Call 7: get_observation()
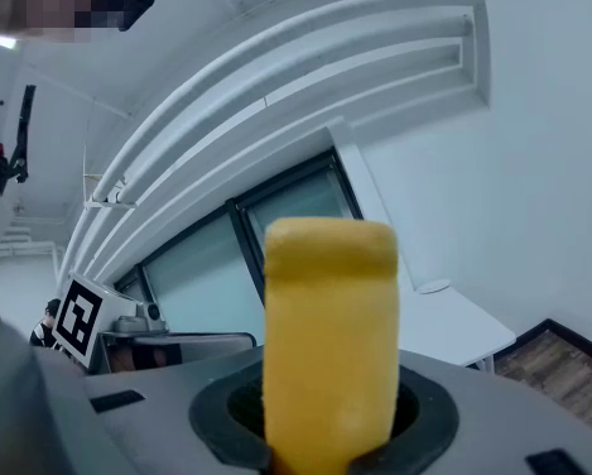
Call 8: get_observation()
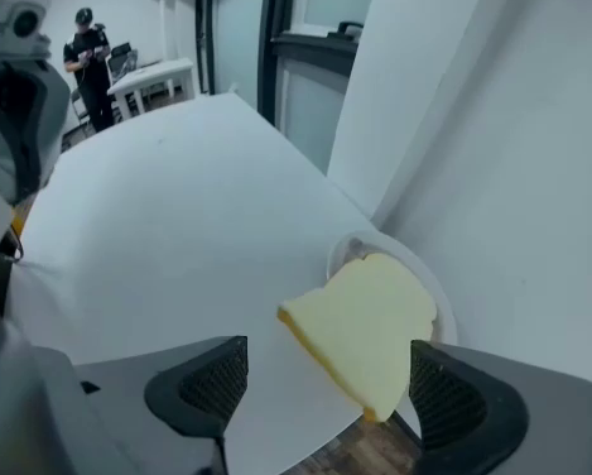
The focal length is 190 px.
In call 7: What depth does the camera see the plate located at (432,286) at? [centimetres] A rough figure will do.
It's 79 centimeters away.
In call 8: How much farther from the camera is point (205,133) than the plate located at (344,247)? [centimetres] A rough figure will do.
It's 14 centimeters deeper.
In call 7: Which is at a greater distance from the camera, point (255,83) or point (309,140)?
Point (309,140) is farther.
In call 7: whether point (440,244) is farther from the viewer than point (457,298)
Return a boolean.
True
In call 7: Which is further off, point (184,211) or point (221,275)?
I think point (221,275).
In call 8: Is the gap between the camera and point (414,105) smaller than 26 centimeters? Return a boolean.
True
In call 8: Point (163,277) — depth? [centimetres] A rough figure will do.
18 centimeters, roughly.
